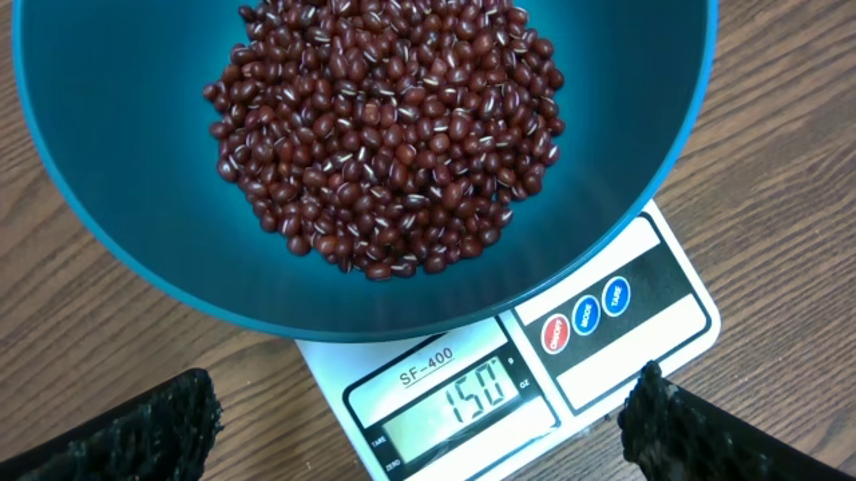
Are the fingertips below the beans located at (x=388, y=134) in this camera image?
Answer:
Yes.
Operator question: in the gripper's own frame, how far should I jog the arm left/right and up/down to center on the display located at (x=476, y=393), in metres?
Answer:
In the gripper's own frame, pointing the fingers straight at the display located at (x=476, y=393) calls for a shift of 0.019 m right and 0.055 m down.
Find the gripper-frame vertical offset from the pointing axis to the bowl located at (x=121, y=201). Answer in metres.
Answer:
The up/down move of the end effector in its own frame that lines it up with the bowl located at (x=121, y=201) is 0.034 m up.
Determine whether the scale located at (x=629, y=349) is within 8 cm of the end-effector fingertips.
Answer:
no
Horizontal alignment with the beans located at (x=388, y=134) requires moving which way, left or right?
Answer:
left
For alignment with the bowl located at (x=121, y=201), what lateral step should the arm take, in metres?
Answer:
0.076 m left to line up with the bowl located at (x=121, y=201).
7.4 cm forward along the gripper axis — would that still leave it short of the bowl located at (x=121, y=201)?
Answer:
no
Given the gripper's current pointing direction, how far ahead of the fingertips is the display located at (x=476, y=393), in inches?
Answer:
About 2.1 in.
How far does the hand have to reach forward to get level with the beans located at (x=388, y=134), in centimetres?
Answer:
About 7.2 cm, forward only.
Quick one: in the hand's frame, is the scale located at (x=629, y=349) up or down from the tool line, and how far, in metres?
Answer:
The up/down move of the end effector in its own frame that lines it up with the scale located at (x=629, y=349) is 0.042 m down.
